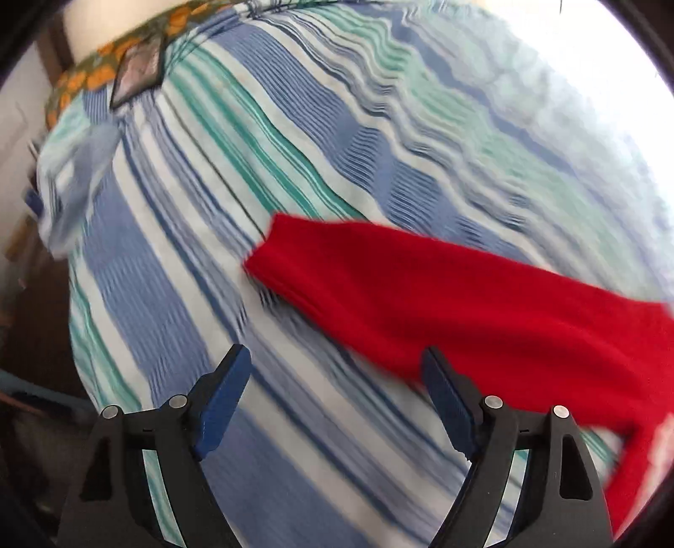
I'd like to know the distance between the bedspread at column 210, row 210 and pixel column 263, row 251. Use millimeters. around 55 mm
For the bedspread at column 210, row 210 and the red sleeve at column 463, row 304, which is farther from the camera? the bedspread
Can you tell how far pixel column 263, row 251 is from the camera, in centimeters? around 15.0 cm
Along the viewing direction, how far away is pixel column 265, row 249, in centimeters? around 15.2 cm
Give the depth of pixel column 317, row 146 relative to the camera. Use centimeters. around 18.1 cm
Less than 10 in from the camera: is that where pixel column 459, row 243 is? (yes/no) yes
